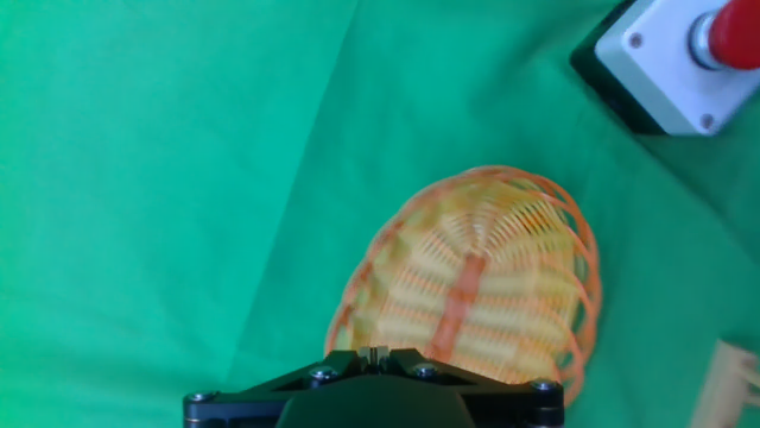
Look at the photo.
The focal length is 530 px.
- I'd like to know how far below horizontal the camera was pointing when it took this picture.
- 81 degrees
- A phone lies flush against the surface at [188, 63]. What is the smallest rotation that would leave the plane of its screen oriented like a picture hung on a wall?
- 90 degrees
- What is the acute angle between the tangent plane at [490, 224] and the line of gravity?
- 78 degrees
